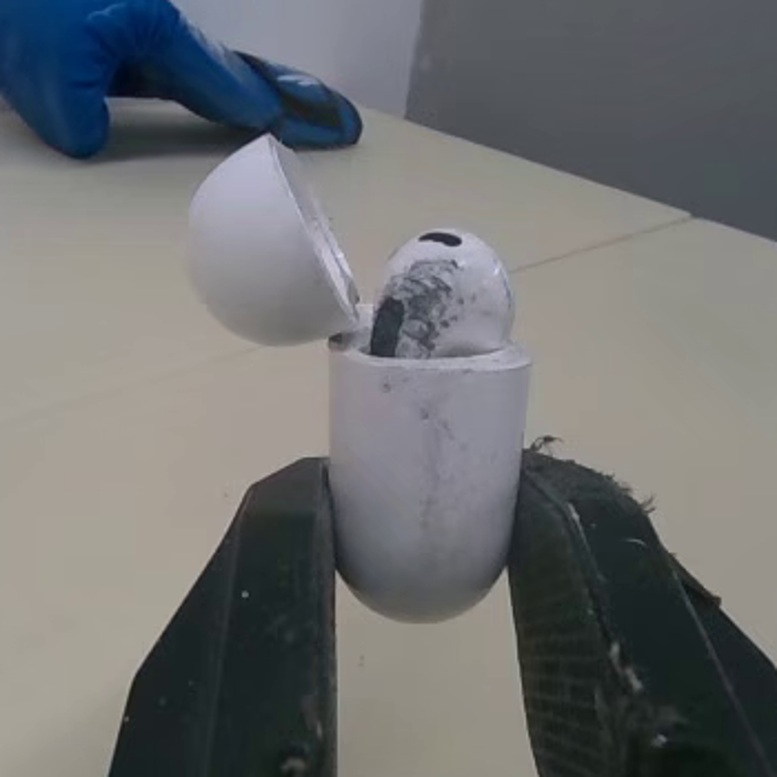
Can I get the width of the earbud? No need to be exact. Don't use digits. Twelve millimetres
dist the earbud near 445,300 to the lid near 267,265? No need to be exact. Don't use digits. Seventeen millimetres
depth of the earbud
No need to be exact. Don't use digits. Eighty-one millimetres
